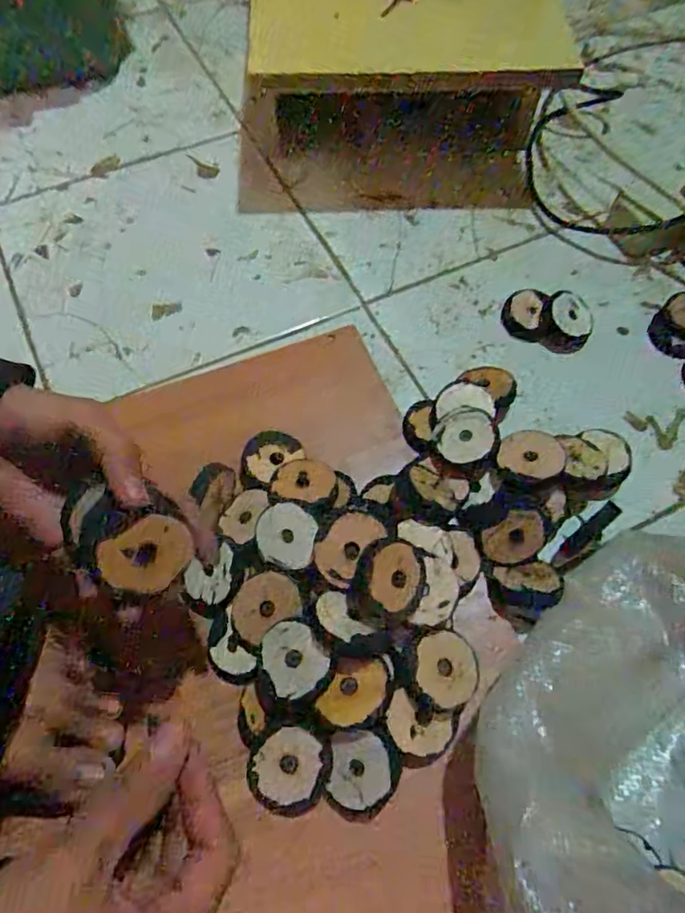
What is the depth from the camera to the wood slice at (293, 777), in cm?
36.3
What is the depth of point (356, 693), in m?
0.36
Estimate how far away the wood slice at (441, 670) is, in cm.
38.6
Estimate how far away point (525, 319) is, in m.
0.55
